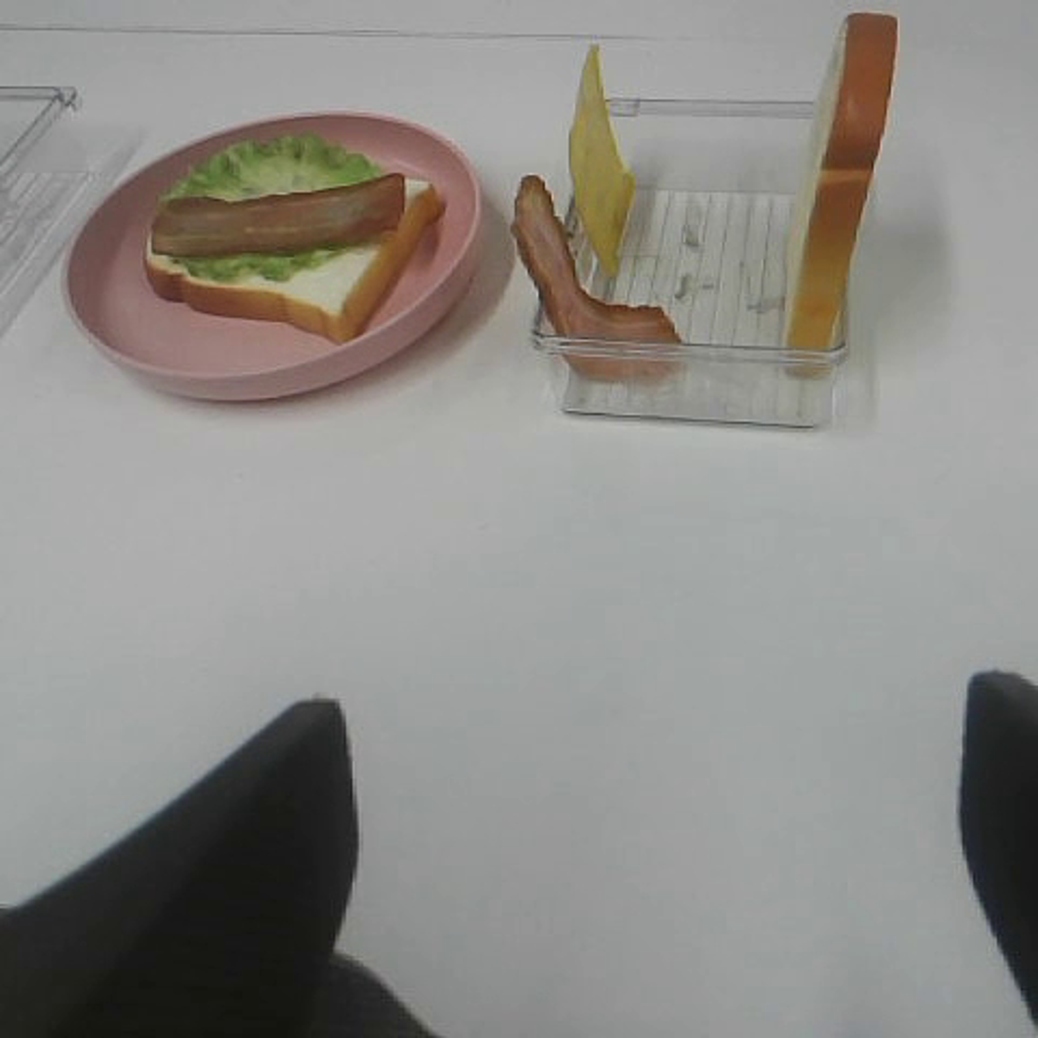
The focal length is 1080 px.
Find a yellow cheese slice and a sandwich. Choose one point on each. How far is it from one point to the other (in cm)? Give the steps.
Yellow cheese slice: at (604, 184), depth ≈ 54.2 cm
Sandwich: at (286, 228), depth ≈ 53.5 cm
Difference in the image plane ≈ 15.8 cm
Depth difference = 54.2 - 53.5 = 0.7 cm
Distance = sqrt(difference in the image plane^2 + depth difference^2) = sqrt(15.8^2 + 0.7^2) = 15.8 cm
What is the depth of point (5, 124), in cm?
67.6
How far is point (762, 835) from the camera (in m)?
0.357
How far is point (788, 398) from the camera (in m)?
0.460
